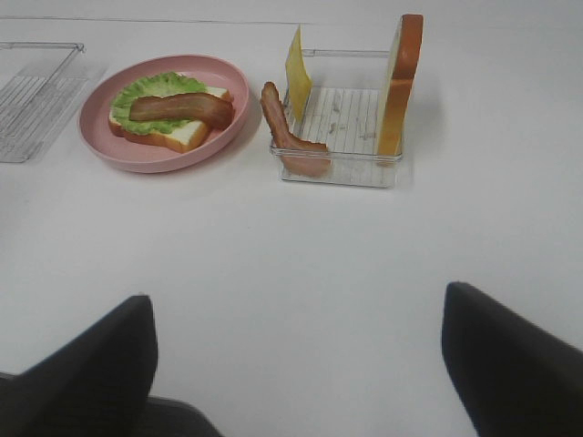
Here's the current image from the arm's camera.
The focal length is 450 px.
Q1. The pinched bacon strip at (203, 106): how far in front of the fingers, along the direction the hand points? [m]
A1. ~0.439 m

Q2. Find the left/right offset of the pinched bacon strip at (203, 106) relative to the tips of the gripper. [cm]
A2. Left by 9.4 cm

